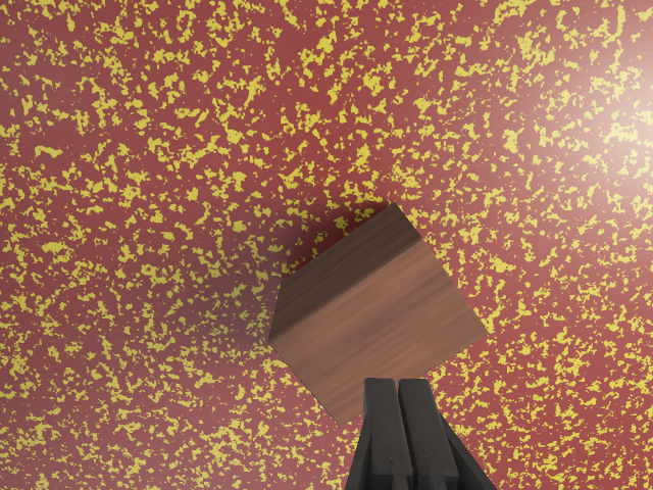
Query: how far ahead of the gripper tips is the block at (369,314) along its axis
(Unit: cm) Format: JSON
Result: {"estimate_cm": 3.5}
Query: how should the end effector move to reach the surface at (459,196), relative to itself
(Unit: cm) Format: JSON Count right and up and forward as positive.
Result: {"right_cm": 3.7, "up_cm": 3.5, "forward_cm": 9.5}
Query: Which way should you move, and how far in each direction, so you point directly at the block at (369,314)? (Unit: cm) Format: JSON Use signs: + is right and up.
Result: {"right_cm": -0.5, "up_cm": 0.8}
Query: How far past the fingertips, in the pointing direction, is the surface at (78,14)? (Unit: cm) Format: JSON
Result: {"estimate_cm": 9.3}
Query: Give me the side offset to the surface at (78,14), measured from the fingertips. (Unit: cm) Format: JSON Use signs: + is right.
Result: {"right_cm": -11.6}
